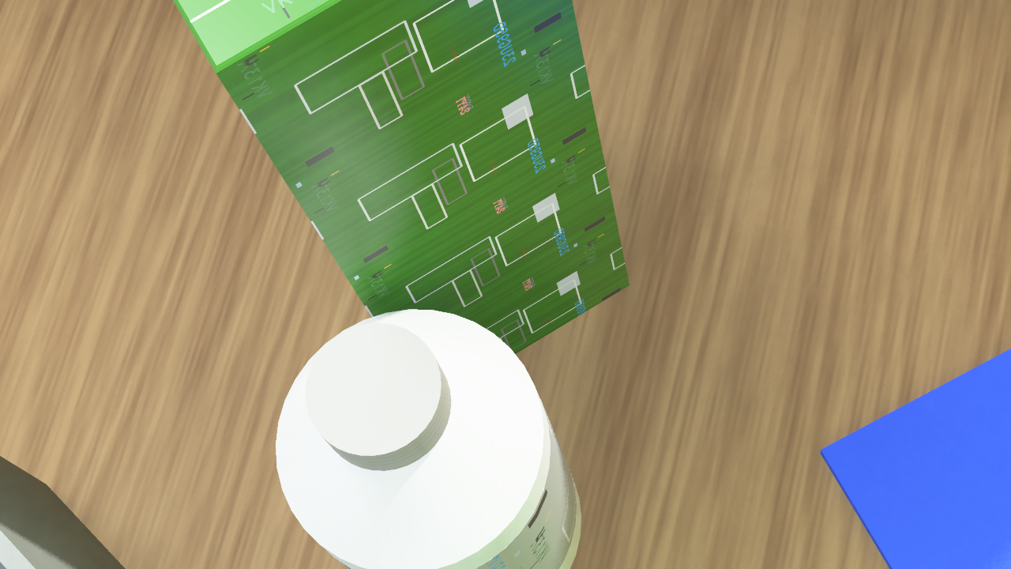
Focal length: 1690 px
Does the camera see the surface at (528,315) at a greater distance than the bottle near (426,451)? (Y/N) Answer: Y
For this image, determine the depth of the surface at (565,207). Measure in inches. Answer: The surface at (565,207) is at a depth of 17.1 in.
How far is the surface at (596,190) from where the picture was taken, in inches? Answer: The surface at (596,190) appears at a camera distance of 17.1 in.
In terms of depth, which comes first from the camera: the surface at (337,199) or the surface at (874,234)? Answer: Of the surface at (337,199) and the surface at (874,234), the camera is closer to the surface at (337,199).
